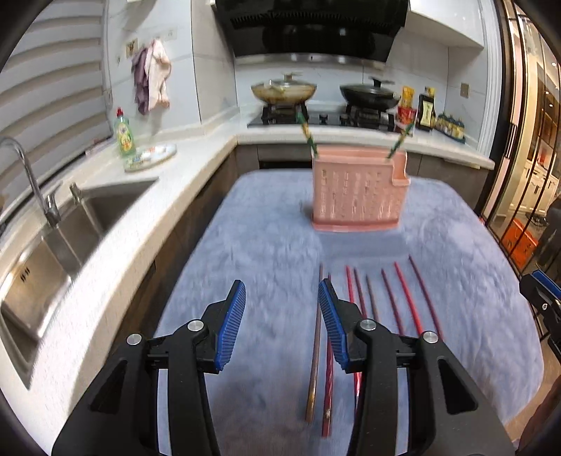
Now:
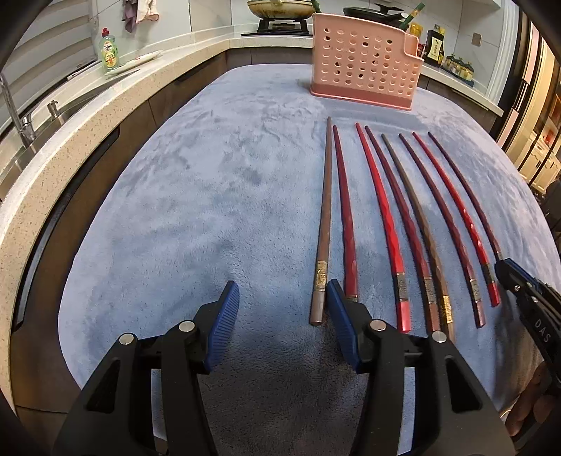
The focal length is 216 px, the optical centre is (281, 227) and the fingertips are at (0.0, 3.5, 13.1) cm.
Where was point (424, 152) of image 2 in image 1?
[400, 285]
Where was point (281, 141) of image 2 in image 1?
[288, 296]
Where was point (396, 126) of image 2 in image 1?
[381, 257]
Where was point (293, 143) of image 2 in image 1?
[297, 297]
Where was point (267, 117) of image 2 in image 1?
[277, 266]
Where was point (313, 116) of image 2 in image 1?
[313, 262]
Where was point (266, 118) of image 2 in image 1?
[276, 267]
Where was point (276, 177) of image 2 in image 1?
[285, 333]
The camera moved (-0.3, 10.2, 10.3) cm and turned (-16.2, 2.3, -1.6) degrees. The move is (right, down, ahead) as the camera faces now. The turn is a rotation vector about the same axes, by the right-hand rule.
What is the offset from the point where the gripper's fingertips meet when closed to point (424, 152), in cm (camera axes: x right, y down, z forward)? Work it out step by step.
Same point in image 1: (400, 285)
Lens distortion: too large to triangulate
Depth ≈ 21.4 cm
Right of the camera ≈ 17.8 cm
Down from the camera ≈ -9.3 cm
Offset = (right, down, depth) - fingertips = (17.8, -9.3, 21.4) - (0.0, 3.5, 13.1) = (17.8, -12.8, 8.3) cm
Between the fingers? no
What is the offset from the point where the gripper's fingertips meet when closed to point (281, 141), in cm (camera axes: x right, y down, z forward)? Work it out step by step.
Same point in image 1: (288, 296)
Lens distortion: too large to triangulate
Depth ≈ 21.4 cm
Right of the camera ≈ 0.0 cm
Down from the camera ≈ -9.0 cm
Offset = (right, down, depth) - fingertips = (0.0, -9.0, 21.4) - (0.0, 3.5, 13.1) = (0.0, -12.5, 8.3) cm
Between the fingers? no
